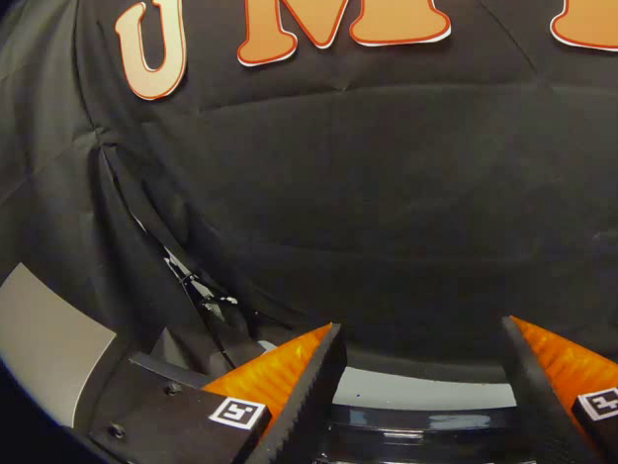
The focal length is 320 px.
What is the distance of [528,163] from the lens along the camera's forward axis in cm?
42.5

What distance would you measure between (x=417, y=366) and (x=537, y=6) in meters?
1.170

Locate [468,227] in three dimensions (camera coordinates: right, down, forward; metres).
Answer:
(0.295, -0.007, 0.554)

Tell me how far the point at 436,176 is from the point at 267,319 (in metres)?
1.132

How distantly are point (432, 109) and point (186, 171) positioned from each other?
0.659m

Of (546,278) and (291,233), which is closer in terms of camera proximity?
(546,278)

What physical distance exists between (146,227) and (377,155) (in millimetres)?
934

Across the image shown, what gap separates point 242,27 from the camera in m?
0.490

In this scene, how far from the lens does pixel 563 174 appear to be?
0.407 meters

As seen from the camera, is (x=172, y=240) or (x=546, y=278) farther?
(x=172, y=240)

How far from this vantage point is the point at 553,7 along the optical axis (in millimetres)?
255

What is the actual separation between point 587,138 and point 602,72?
0.132m

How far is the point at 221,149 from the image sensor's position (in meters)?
0.711

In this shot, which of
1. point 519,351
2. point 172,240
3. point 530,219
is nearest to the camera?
point 519,351

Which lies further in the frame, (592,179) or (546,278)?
(546,278)

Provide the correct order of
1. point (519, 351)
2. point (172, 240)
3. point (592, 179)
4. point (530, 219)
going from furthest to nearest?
point (172, 240) → point (530, 219) → point (592, 179) → point (519, 351)

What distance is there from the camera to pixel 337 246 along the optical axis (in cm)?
74.5

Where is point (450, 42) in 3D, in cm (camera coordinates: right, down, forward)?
(18.4, -32.1, 36.4)

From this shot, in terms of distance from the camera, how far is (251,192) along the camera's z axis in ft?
2.477

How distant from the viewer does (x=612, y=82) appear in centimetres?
27.6

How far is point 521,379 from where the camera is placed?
0.090 meters

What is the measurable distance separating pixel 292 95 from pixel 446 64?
276 mm

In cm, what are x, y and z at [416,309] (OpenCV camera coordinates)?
(26.5, 23.4, 78.4)
